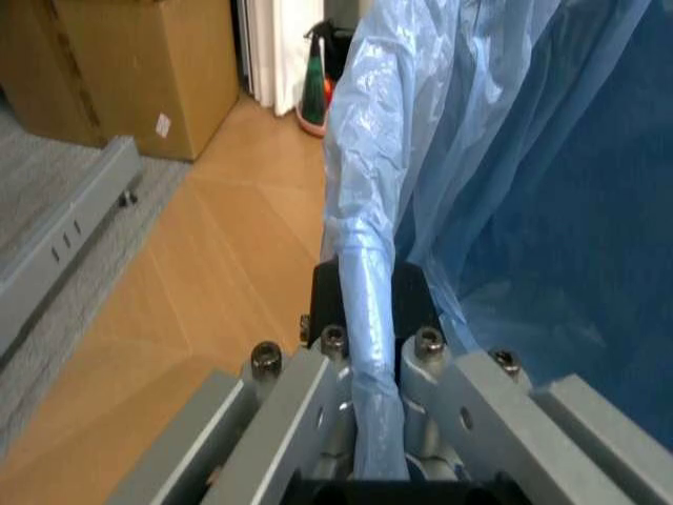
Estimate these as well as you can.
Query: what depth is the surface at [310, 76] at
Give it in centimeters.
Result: 94.4 cm
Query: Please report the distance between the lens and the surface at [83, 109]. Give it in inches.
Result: 32.4 in
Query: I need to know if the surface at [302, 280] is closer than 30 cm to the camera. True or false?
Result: false
